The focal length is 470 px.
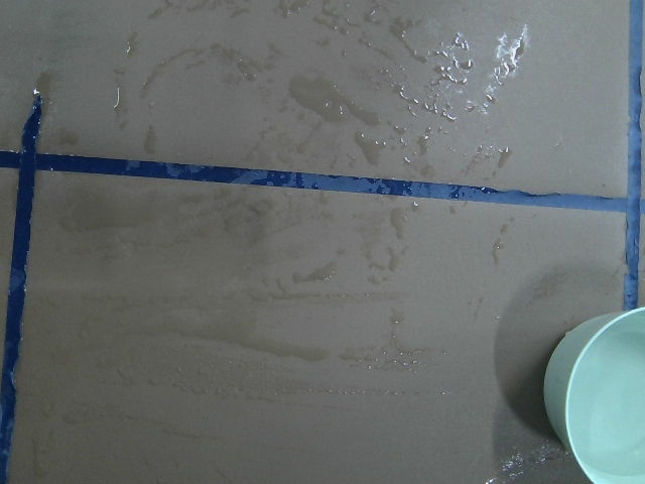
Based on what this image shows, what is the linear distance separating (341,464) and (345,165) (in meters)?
0.191

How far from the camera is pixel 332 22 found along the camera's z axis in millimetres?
306

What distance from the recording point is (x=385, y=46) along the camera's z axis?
12.16 inches

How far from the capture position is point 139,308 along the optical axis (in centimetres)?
29.1

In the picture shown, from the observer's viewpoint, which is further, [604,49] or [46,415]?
[604,49]

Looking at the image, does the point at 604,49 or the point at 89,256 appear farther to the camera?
the point at 604,49

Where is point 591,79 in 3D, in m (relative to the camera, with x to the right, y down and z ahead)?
(0.183, -0.113, 0.320)

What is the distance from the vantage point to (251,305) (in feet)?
0.973

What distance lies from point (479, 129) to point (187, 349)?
0.776 ft

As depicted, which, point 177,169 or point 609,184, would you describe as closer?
point 177,169

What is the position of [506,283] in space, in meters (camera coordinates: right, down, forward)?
(0.121, 0.026, 0.310)

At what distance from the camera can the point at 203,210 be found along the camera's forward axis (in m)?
0.296

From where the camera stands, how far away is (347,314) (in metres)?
0.301

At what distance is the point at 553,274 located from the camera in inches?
12.33

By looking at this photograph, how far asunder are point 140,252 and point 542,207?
0.864 feet

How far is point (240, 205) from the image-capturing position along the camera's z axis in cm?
29.8

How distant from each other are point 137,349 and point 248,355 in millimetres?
68

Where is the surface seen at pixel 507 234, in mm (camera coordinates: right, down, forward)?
(123, -7, 312)

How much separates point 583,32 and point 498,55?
0.209 feet

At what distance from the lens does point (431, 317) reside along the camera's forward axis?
306mm

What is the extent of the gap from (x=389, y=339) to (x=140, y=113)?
0.214m
